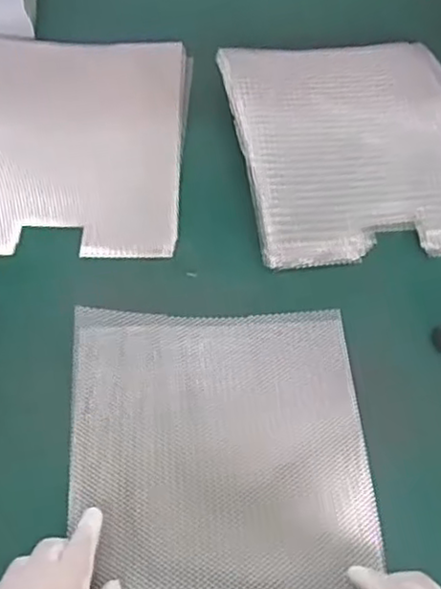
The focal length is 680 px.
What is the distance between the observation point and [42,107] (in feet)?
2.598

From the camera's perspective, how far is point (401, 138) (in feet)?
2.506

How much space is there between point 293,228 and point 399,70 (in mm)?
291

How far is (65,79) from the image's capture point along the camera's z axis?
814mm

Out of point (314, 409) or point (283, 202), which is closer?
point (314, 409)

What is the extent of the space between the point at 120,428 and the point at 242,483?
116 millimetres

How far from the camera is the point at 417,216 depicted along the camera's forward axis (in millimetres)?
710

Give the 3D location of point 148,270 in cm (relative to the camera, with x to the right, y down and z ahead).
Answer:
(-7.1, -2.3, 68.0)

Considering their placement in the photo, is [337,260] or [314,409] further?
[337,260]

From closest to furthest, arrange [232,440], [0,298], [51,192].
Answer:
1. [232,440]
2. [0,298]
3. [51,192]

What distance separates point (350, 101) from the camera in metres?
0.800

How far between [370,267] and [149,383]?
10.00 inches

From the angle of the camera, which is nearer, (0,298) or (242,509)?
(242,509)

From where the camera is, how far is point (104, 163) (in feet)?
2.464

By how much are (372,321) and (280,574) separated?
10.28 inches

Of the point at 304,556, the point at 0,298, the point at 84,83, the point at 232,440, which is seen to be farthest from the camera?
the point at 84,83

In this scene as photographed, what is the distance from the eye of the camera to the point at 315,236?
69.0 cm

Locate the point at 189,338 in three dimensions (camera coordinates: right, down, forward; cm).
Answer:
(-2.9, 4.2, 63.4)

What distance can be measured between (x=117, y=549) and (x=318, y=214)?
38.2cm

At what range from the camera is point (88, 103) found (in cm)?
79.4

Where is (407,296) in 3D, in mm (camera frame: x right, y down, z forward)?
(187, 2, 675)

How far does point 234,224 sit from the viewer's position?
0.727 m

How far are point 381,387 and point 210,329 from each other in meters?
0.173
